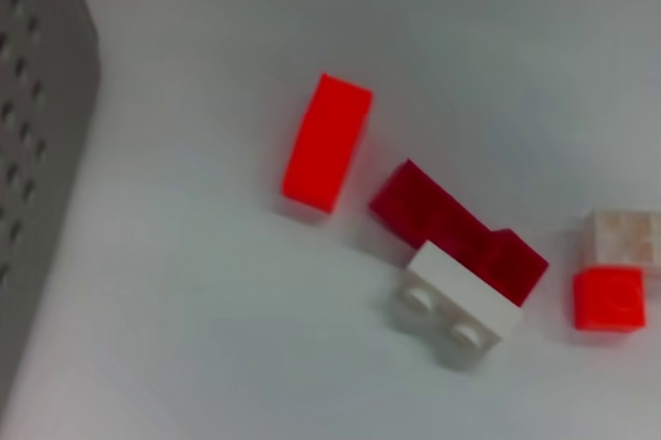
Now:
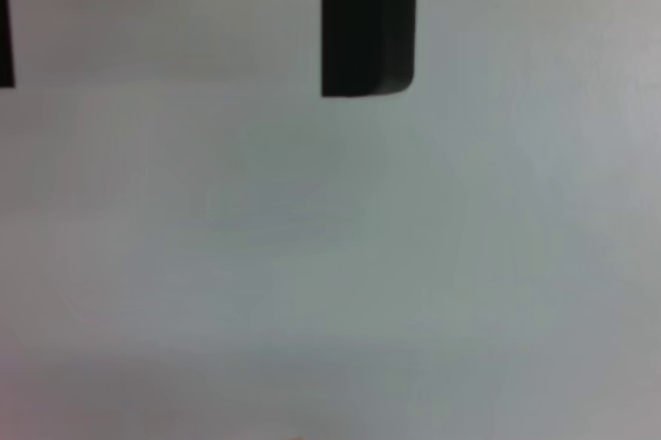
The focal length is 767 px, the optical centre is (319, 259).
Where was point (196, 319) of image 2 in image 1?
[619, 103]
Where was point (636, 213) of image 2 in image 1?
out of view
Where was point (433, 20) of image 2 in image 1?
out of view
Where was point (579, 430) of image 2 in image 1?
out of view
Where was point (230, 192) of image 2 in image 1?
out of view
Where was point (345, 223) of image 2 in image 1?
out of view
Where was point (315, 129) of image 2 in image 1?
out of view
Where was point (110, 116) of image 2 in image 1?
out of view
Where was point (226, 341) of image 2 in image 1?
[641, 129]
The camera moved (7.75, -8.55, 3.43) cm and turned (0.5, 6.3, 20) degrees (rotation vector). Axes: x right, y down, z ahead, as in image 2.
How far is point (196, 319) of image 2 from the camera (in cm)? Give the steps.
In image 1: (619, 103)
Lens distortion: small
Corrected for the turn = (619, 103) rotated by (-0.5, -6.3, -20) degrees = (460, 39)
Parallax in y = 39 - 319 = -280 px
Pixels from centre = 39 - 259 = -220 px
Depth = (focal length * move down - pixels from centre * move ahead) / parallax = (767 * (-8.55) - (-220) * 3.43) / (-280) = (-6557.85 - (-754.6)) / (-280) = -5803.25 / (-280) = 20.7 cm
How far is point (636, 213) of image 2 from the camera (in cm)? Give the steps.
In image 1: out of view, so can't triangulate
Estimated depth ~ 22.1 cm
